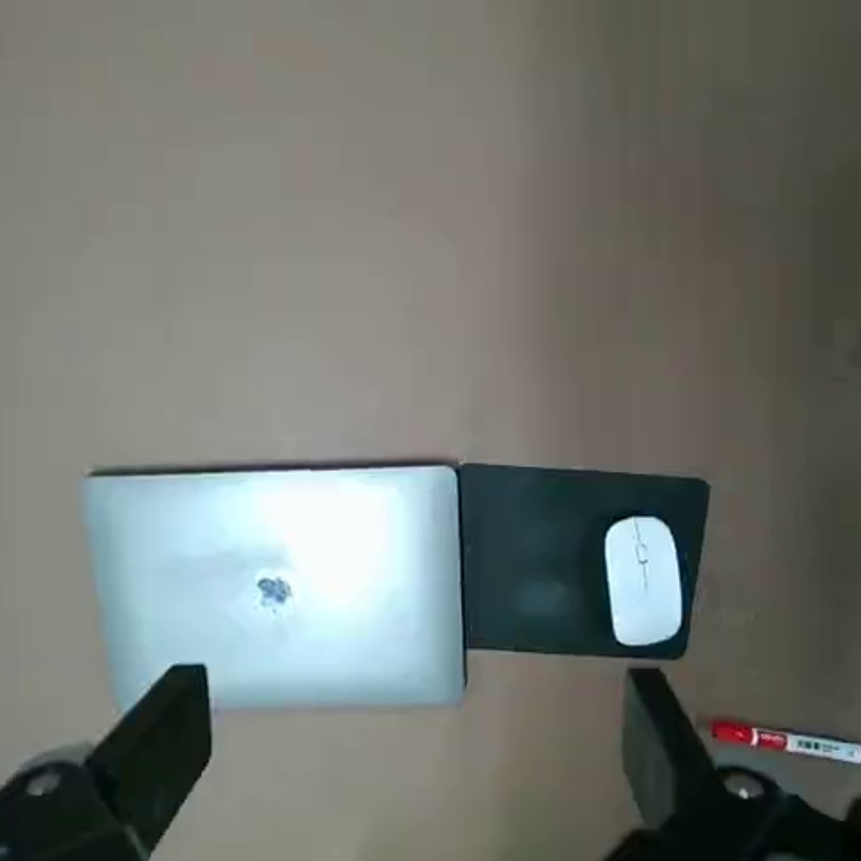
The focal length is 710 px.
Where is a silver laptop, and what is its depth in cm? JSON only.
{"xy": [307, 582], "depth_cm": 58.2}
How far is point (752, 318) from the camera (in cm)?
55.2
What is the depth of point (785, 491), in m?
0.580
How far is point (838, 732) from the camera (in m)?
0.625
